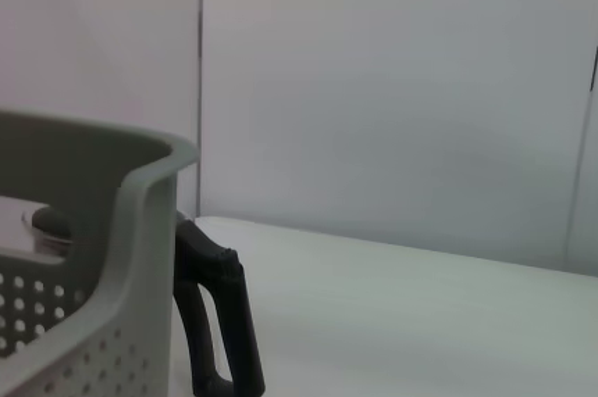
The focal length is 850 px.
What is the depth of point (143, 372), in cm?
30.8
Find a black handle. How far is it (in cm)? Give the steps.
Position in the image: (205, 264)
Edge pixels: (182, 319), (249, 306)
Size in pixels = sqrt((249 - 182)^2 + (319 - 306)^2) = 68 px
Physical size: about 3.9 cm
Distance = focal length * physical size / size in pixels = 850 * 3.9 / 68 = 48.8 cm
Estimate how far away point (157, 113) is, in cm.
87.0
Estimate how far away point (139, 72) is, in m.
0.858
